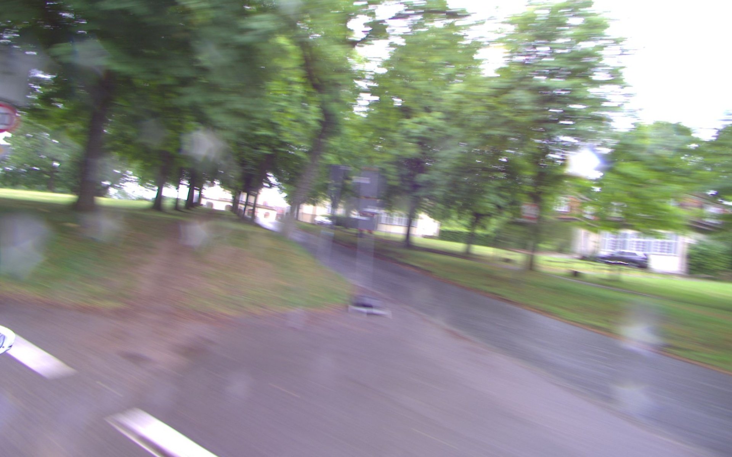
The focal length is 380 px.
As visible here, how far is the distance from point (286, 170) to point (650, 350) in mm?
24846

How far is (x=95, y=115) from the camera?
9.02 metres

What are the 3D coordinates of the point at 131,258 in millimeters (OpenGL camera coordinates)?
(-4482, -369, -7142)

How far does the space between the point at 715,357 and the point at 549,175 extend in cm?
980

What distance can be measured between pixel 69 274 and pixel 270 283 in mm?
3345

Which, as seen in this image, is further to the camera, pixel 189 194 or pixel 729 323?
pixel 189 194

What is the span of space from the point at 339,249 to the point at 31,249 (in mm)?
18192

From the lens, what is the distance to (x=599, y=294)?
11.3 meters

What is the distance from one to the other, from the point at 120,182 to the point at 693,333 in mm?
89255

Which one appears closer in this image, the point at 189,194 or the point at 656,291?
the point at 656,291

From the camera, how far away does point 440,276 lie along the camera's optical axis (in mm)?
17065

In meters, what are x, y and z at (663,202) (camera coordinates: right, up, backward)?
(12.79, 1.50, -16.24)

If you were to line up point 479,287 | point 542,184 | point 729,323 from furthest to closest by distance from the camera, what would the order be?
point 542,184 > point 479,287 > point 729,323

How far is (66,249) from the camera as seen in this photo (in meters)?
7.07

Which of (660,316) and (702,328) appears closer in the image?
(702,328)

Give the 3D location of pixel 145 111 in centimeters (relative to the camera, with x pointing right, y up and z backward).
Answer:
(-719, 398, -1217)

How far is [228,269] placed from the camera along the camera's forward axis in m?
7.68

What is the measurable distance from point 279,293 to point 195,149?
877 cm

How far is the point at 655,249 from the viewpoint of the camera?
117 feet

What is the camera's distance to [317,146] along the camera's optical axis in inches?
438

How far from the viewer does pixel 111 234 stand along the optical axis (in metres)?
7.92

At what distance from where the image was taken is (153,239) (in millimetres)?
8096

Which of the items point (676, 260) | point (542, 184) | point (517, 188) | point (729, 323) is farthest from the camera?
point (676, 260)
